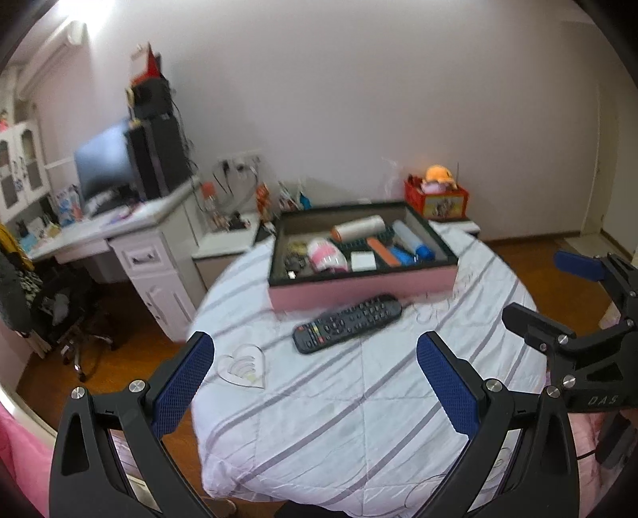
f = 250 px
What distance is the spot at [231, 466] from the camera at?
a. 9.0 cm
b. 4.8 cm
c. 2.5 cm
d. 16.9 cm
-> d. 16.9 cm
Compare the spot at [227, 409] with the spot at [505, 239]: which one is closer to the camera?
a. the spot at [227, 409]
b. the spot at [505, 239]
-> a. the spot at [227, 409]
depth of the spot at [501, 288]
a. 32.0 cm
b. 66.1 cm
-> a. 32.0 cm
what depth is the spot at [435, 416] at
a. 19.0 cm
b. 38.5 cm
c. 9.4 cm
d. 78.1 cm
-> a. 19.0 cm
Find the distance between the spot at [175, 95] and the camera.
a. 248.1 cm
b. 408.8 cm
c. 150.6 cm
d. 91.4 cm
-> d. 91.4 cm
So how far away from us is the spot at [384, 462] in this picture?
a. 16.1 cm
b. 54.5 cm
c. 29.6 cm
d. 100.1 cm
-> a. 16.1 cm
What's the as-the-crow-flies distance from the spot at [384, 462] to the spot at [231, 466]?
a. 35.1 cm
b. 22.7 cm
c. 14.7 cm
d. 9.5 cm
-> c. 14.7 cm
